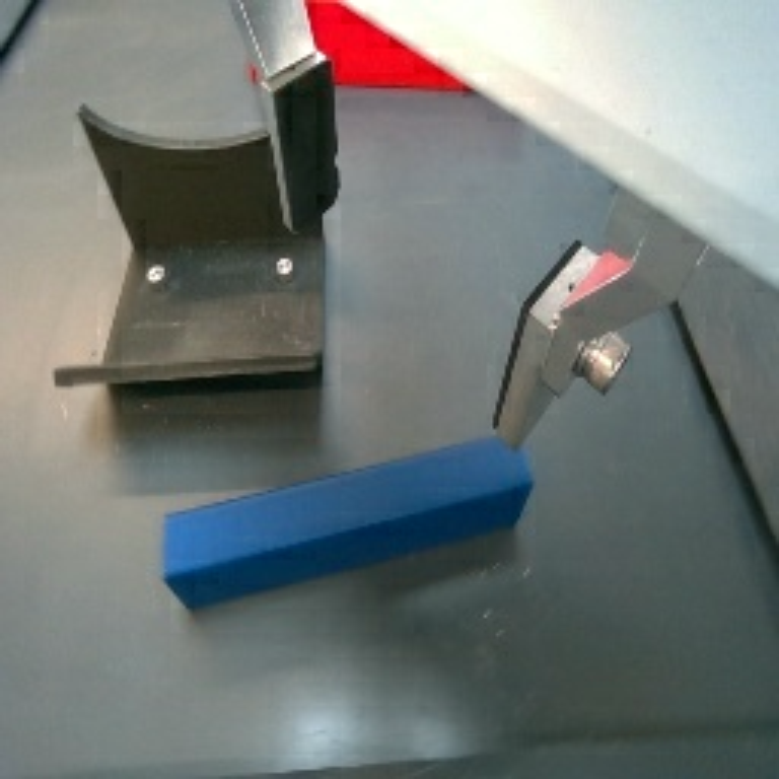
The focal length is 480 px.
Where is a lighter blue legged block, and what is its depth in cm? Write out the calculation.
Pixel: (238, 549)
Opposite edges: (165, 565), (532, 476)
Size in the image = sqrt((532 - 165)^2 + (565 - 476)^2) = 378 px
True size ≈ 14.8 cm
Depth = focal length * true size / size in the image = 480 * 14.8 / 378 = 18.8 cm
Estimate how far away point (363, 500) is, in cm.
19.3
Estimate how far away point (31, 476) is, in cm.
23.5
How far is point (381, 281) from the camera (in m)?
0.291
